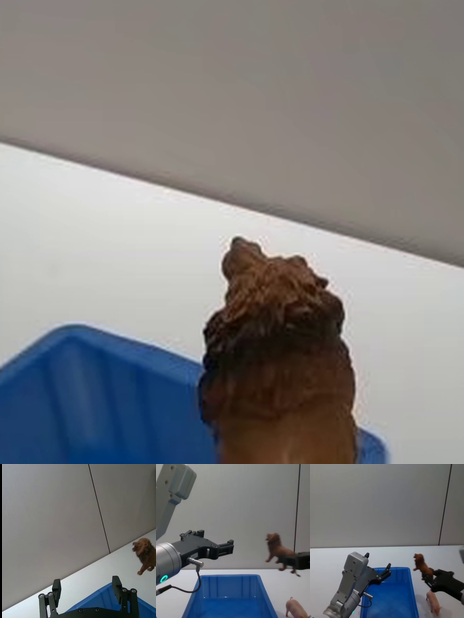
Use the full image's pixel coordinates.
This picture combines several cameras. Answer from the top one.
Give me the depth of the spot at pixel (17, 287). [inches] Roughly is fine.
22 inches, roughly.
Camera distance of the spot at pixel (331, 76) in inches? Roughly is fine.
It's roughly 22 inches from the lens.
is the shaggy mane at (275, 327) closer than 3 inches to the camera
no
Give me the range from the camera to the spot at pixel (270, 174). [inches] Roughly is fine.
Roughly 25 inches from the viewpoint.
